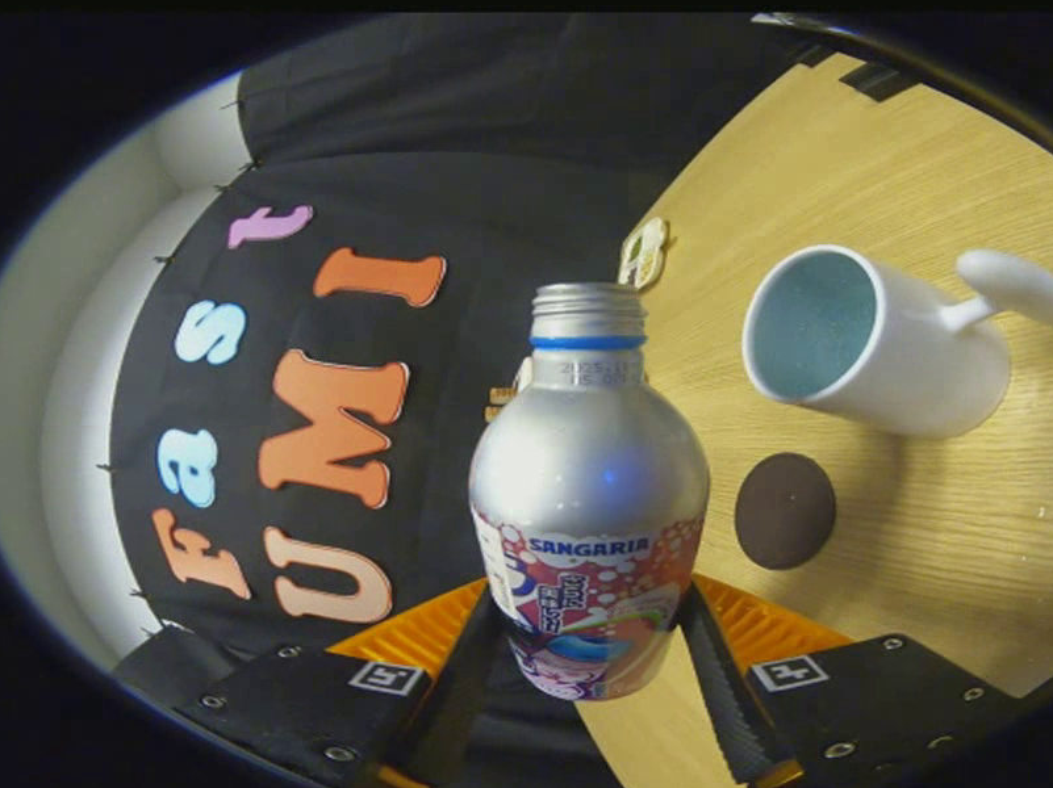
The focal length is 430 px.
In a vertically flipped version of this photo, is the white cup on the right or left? Right.
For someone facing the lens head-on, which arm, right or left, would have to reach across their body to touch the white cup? Right.
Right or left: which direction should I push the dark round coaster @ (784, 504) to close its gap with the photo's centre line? Left.
